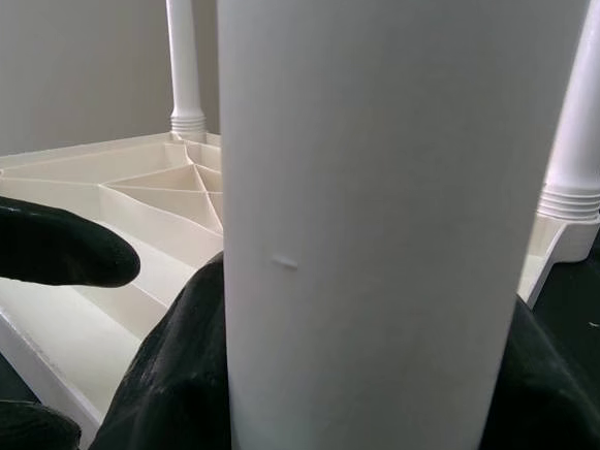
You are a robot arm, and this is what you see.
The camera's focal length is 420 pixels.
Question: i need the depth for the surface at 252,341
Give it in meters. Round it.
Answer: Roughly 0.06 meters from the viewpoint.

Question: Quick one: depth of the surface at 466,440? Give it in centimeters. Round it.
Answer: The surface at 466,440 sits about 6 centimeters away.

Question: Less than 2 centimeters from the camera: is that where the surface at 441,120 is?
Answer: No

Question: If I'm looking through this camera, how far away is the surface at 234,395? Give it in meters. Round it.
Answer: Its depth is about 0.06 meters.

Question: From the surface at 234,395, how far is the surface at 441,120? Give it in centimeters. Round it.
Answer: My estimate is 5 centimeters.

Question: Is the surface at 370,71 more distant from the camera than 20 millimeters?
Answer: Yes

